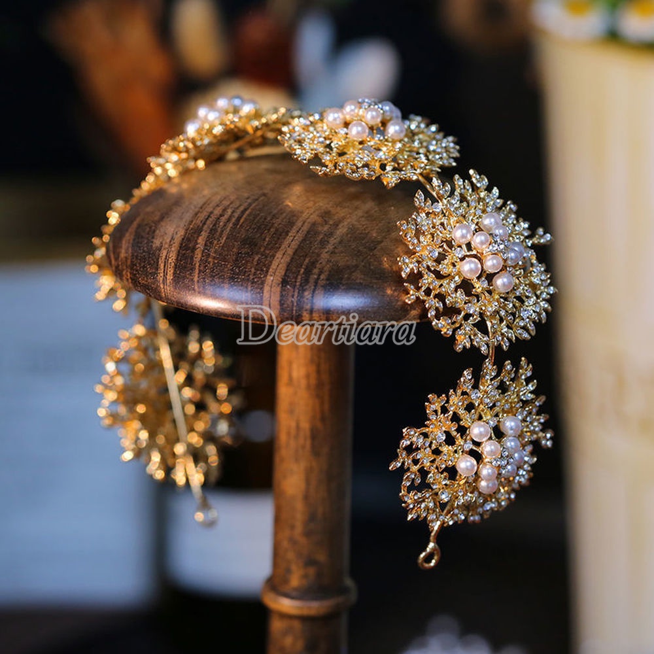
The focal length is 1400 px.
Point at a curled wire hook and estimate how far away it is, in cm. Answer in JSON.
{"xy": [431, 550], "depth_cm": 46.0}
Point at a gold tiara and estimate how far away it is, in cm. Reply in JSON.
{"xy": [437, 273], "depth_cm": 45.1}
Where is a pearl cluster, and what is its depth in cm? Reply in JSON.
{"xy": [367, 119], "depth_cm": 48.3}
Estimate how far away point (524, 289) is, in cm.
46.1
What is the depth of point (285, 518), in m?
0.510
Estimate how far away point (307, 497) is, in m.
0.505
